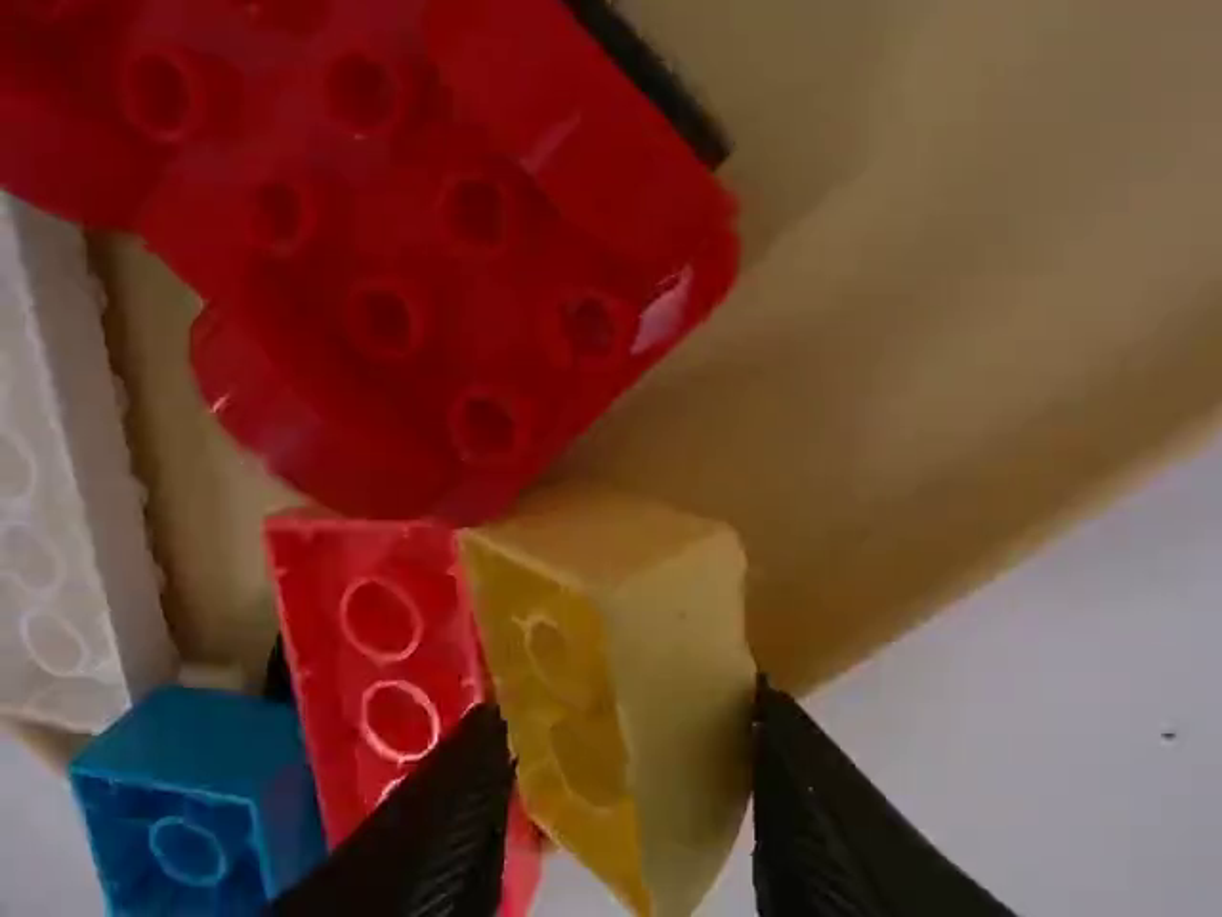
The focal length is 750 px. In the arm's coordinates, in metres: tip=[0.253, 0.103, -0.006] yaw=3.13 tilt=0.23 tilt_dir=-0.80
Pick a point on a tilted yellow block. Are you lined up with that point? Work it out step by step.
Tilted yellow block: at (688, 688)
Where the gripper would land: (631, 736)
Gap right in the picture ≈ 0.008 m
Gap up in the picture ≈ 0.013 m
Picture right, in the arm's axes = (cos(yaw), sin(yaw)) = (cos(3.13), sin(3.13)) = (-1.000, 0.012)
Picture up, in the arm's axes = (-sin(yaw), cos(yaw)) = (-0.012, -1.000)
Move = gap right × picture right + gap up × picture up = 0.008 × (-1.000, 0.012) + 0.013 × (-0.012, -1.000) = (-0.008, -0.013) m
New position = tip + move = (0.253, 0.103) + (-0.008, -0.013) = (0.245, 0.090) m
Length of the move = √((-0.008)² + (-0.013)²) = 0.015 m
Lined up (within 0.02 m)? 0.015 < 0.02, so yes
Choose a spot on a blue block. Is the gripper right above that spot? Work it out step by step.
Blue block: at (191, 786)
Where the gripper would land: (631, 736)
Gap right in the picture ≈ -0.061 m
Gap up in the picture ≈ -0.012 m
Picture right, in the arm's axes = (cos(yaw), sin(yaw)) = (cos(3.13), sin(3.13)) = (-1.000, 0.012)
Picture up, in the arm's axes = (-sin(yaw), cos(yaw)) = (-0.012, -1.000)
Move = gap right × picture right + gap up × picture up = -0.061 × (-1.000, 0.012) + (-0.012) × (-0.012, -1.000) = (0.061, 0.011) m
New position = tip + move = (0.253, 0.103) + (0.061, 0.011) = (0.314, 0.114) m
Length of the move = √(0.061² + 0.011²) = 0.062 m
Lined up (within 0.02 m)? 0.062 ≥ 0.02, so no
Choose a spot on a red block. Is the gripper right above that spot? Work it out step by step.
Red block: at (380, 667)
Where the gripper would land: (631, 736)
Gap right in the picture ≈ -0.034 m
Gap up in the picture ≈ 0.006 m
Picture right, in the arm's axes = (cos(yaw), sin(yaw)) = (cos(3.13), sin(3.13)) = (-1.000, 0.012)
Picture up, in the arm's axes = (-sin(yaw), cos(yaw)) = (-0.012, -1.000)
Move = gap right × picture right + gap up × picture up = -0.034 × (-1.000, 0.012) + 0.006 × (-0.012, -1.000) = (0.034, -0.006) m
New position = tip + move = (0.253, 0.103) + (0.034, -0.006) = (0.287, 0.097) m
Length of the move = √(0.034² + (-0.006)²) = 0.035 m
Lined up (within 0.02 m)? 0.035 ≥ 0.02, so no
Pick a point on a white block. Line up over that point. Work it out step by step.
White block: at (58, 554)
Where the gripper would land: (631, 736)
Gap right in the picture ≈ -0.091 m
Gap up in the picture ≈ 0.015 m
Picture right, in the arm's axes = (cos(yaw), sin(yaw)) = (cos(3.13), sin(3.13)) = (-1.000, 0.012)
Picture up, in the arm's axes = (-sin(yaw), cos(yaw)) = (-0.012, -1.000)
Move = gap right × picture right + gap up × picture up = -0.091 × (-1.000, 0.012) + 0.015 × (-0.012, -1.000) = (0.091, -0.016) m
New position = tip + move = (0.253, 0.103) + (0.091, -0.016) = (0.344, 0.087) m
Length of the move = √(0.091² + (-0.016)²) = 0.092 m
Lined up already (within 0.02 m)? 0.092 ≥ 0.02, so no
